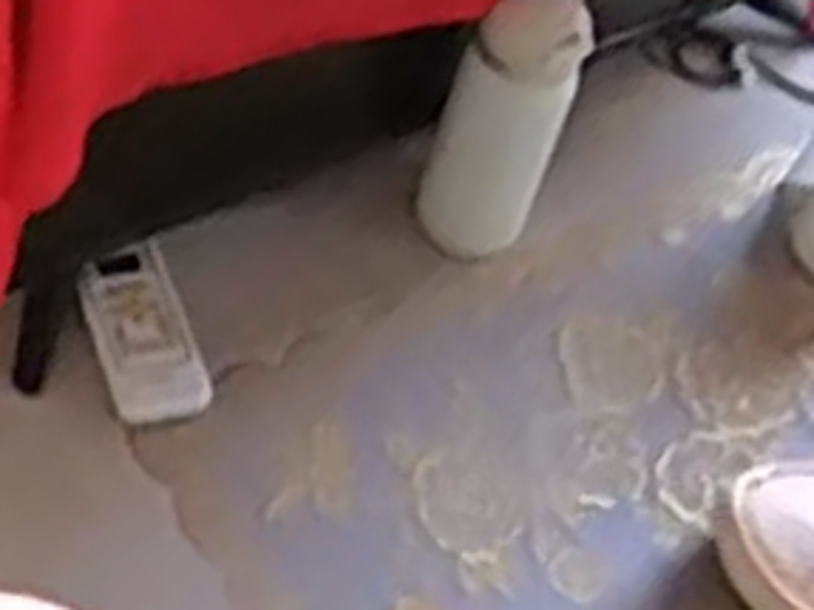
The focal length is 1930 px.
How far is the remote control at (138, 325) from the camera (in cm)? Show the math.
Edge pixels: (113, 255), (174, 423)
Actual size across the line of sight ≈ 10.3 cm
Size in pixels = √((174 - 113)² + (423 - 255)²) = 179 px
Depth = focal length × actual size / size in pixels = 1930 × 10.3 / 179 = 111.1 cm
